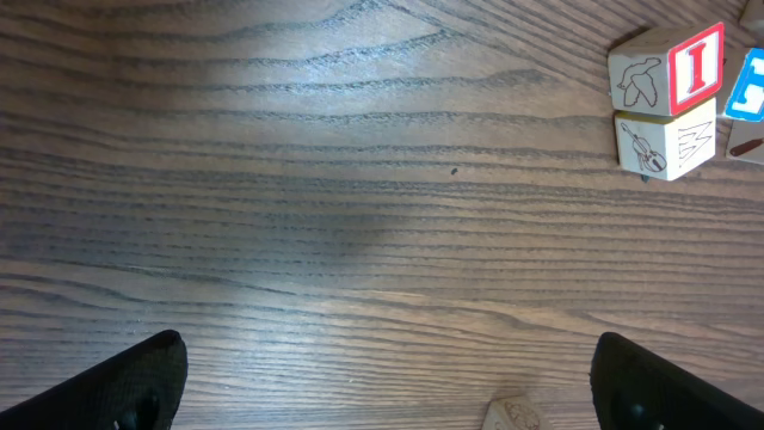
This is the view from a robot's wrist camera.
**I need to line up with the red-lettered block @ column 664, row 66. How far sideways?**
right 11.8 centimeters

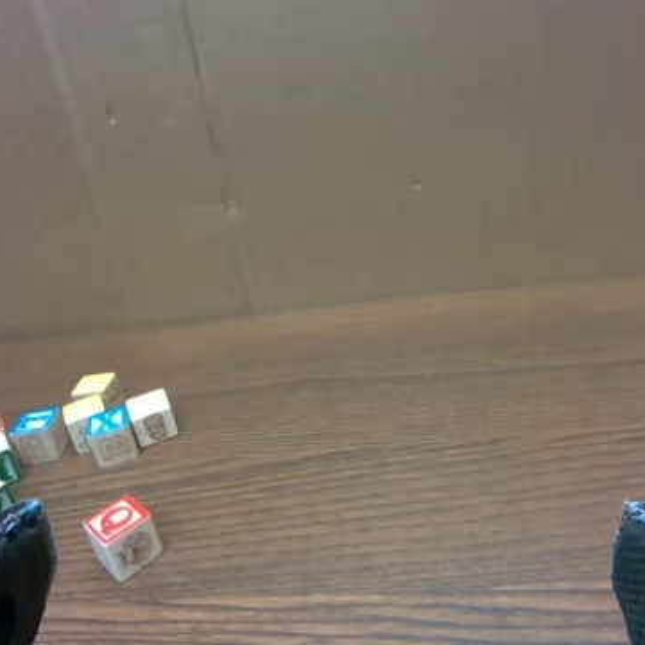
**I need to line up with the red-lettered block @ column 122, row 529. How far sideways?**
left 12.0 centimeters

